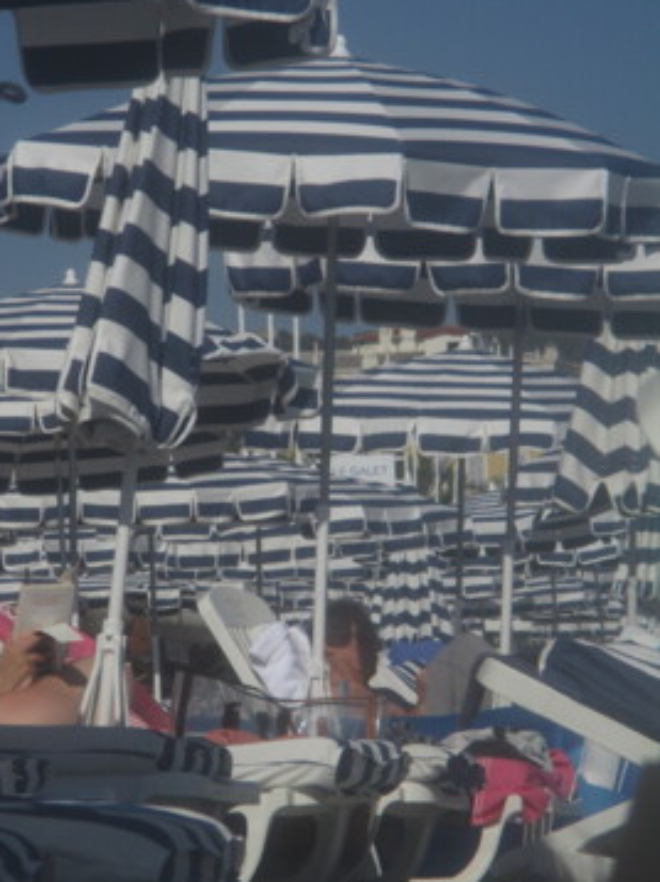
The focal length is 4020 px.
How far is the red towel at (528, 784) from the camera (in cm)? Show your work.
Edge pixels: (475, 792), (572, 792)
True size ≈ 36.2 cm
Apparent size = 572 − 475 = 97 px
Depth = focal length × true size ÷ apparent size = 4020 × 36.2 ÷ 97 = 1500.2 cm
